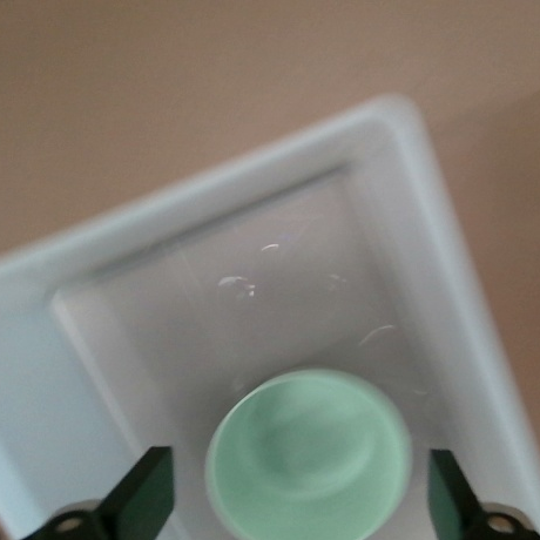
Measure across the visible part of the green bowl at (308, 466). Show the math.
True size ≈ 12.0 cm
Edge pixels: (243, 399), (374, 531)
Size in pixels = √((374 − 243)² + (531 − 399)²) = 186 px
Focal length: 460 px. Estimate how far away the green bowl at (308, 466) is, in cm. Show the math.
Depth = focal length × true size ÷ size in pixels = 460 × 12.0 ÷ 186 = 29.7 cm
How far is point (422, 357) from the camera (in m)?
0.321
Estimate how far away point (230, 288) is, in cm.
30.3
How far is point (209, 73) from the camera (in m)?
0.283
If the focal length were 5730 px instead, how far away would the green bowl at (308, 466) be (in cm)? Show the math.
Depth = focal length × true size ÷ size in pixels = 5730 × 12.0 ÷ 186 = 369.7 cm
